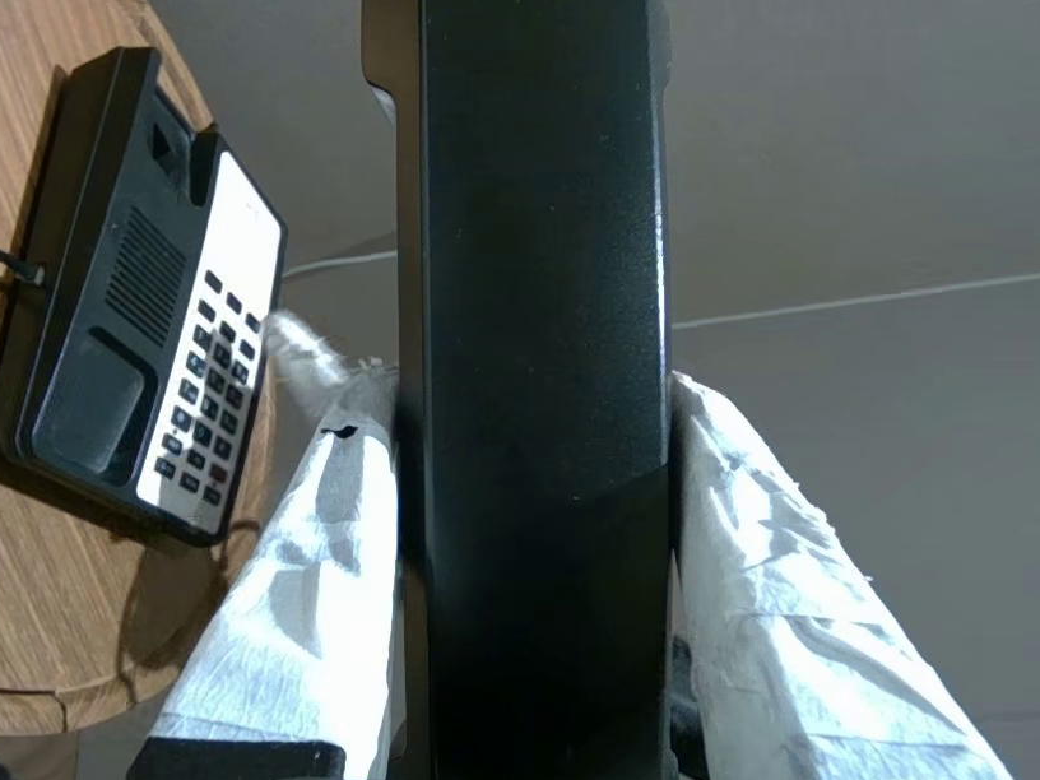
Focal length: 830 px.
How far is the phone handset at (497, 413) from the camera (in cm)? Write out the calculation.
Real span ≈ 3.7 cm
Opposite edges: (400, 415), (668, 411)
Apparent span = √((668 − 400)² + (415 − 411)²) = 268 px
Distance = focal length × real span / apparent span = 830 × 3.7 / 268 = 11.5 cm
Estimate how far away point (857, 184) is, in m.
0.84
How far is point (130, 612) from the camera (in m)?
0.42
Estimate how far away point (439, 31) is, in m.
0.11
